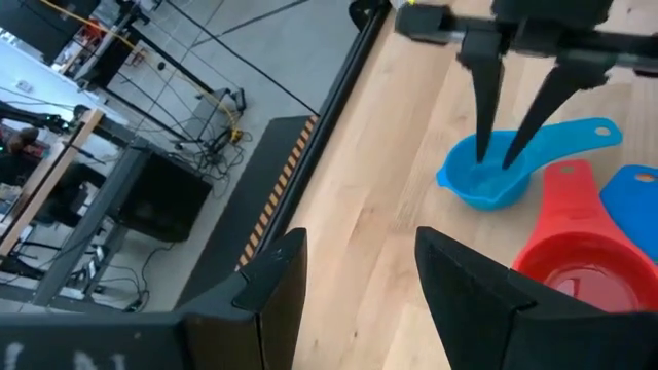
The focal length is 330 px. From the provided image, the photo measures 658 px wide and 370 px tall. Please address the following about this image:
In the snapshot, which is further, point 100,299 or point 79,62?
point 100,299

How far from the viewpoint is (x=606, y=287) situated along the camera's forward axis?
0.218 metres

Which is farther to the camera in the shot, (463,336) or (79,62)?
(79,62)

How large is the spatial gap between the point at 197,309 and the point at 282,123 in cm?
227.3

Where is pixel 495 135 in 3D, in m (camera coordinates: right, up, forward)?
(0.152, 0.049, 0.309)

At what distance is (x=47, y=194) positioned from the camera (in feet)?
6.908

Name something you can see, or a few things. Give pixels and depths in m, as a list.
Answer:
- light blue cup [483, 185]: 0.333 m

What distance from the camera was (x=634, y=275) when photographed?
0.198m

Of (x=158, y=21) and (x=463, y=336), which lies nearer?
(x=463, y=336)

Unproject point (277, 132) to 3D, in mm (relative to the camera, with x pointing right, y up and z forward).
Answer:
(-366, 379, 2245)

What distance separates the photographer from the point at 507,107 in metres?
0.363

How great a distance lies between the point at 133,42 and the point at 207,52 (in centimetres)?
161.7

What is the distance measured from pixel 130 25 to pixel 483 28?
279.8cm

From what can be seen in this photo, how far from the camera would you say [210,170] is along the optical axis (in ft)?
8.642

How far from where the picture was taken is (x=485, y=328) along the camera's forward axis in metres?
0.067

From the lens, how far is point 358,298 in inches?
14.13

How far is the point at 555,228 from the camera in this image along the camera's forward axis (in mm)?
224

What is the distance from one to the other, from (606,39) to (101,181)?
2883 mm
